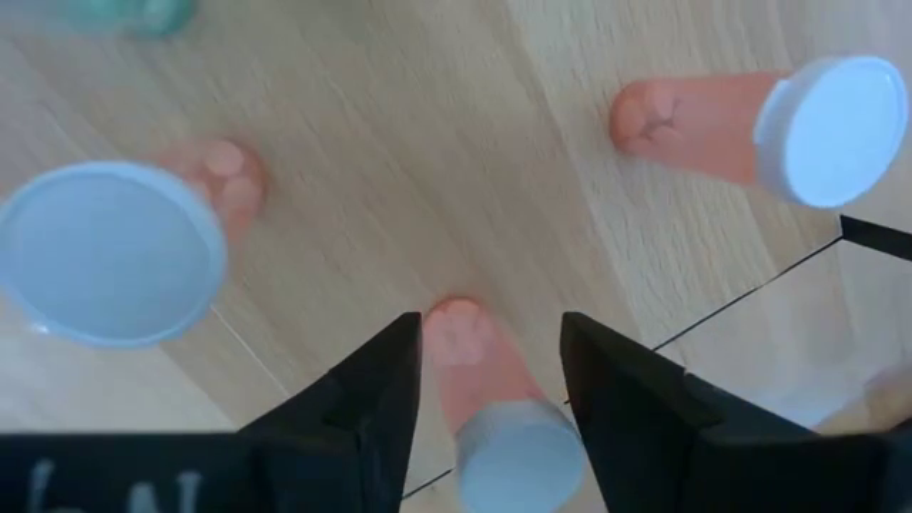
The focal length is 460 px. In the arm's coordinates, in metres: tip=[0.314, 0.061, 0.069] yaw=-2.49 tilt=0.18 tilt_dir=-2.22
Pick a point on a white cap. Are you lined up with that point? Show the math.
White cap: at (116, 255)
Spot straight below the gripper: (498, 334)
Error right in the image ~ -0.059 m
Error up in the image ~ 0.033 m
Image right, in the arm's axes = (cos(yaw), sin(yaw)) = (cos(-2.49), sin(-2.49)) = (-0.795, -0.606)
Image up, in the arm's axes = (-sin(yaw), cos(yaw)) = (0.606, -0.795)
Move = error right * image right + error up * image up = -0.059 * (-0.795, -0.606) + 0.033 * (0.606, -0.795) = (0.067, 0.010) m
Target = tip + move = (0.314, 0.061) + (0.067, 0.010) = (0.381, 0.071) m
Length of the move = sqrt(0.067**2 + 0.010**2) = 0.068 m
Lined up (within 0.02 m)? 0.068 >= 0.02, so no
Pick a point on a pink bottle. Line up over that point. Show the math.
Pink bottle: at (795, 133)
Spot straight below the gripper: (498, 334)
Error right in the image ~ 0.046 m
Error up in the image ~ 0.047 m
Image right, in the arm's axes = (cos(yaw), sin(yaw)) = (cos(-2.49), sin(-2.49)) = (-0.795, -0.606)
Image up, in the arm's axes = (-sin(yaw), cos(yaw)) = (0.606, -0.795)
Move = error right * image right + error up * image up = 0.046 * (-0.795, -0.606) + 0.047 * (0.606, -0.795) = (-0.008, -0.065) m
Target = tip + move = (0.314, 0.061) + (-0.008, -0.065) = (0.306, -0.004) m
Length of the move = sqrt((-0.008)**2 + (-0.065)**2) = 0.065 m
Lined up before moving (within 0.02 m)? 0.065 >= 0.02, so no
